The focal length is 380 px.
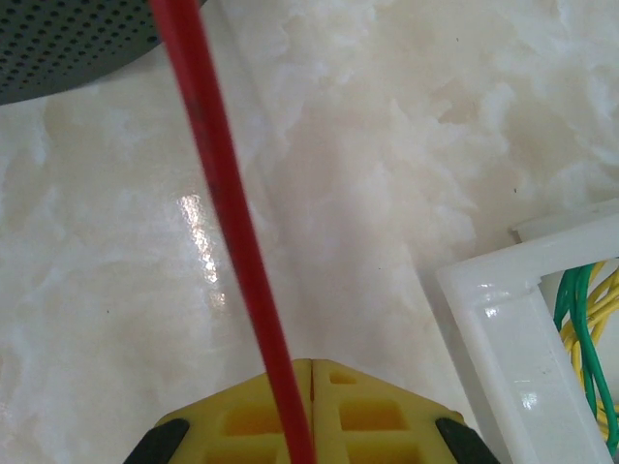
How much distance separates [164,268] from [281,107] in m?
0.081

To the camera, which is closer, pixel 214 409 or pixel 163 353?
pixel 214 409

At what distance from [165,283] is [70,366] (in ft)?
0.145

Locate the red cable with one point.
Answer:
(217, 184)

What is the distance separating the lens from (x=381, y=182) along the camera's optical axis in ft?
0.534

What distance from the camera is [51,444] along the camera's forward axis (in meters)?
0.133

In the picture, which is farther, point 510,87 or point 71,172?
point 510,87

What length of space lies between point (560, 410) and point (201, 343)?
12.4cm

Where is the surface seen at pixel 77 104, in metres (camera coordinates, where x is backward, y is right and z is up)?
(-0.148, -0.091, 0.050)

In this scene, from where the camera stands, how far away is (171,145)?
5.97 inches

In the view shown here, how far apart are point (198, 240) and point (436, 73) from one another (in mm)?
129

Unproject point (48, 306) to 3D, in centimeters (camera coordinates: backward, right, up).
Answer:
(-13.8, -9.6, -2.7)

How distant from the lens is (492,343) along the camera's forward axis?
0.125 meters

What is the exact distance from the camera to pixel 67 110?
147mm

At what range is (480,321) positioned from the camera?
126 millimetres

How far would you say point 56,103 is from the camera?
14.7cm

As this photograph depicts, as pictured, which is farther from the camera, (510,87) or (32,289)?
(510,87)

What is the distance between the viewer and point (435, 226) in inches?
6.45
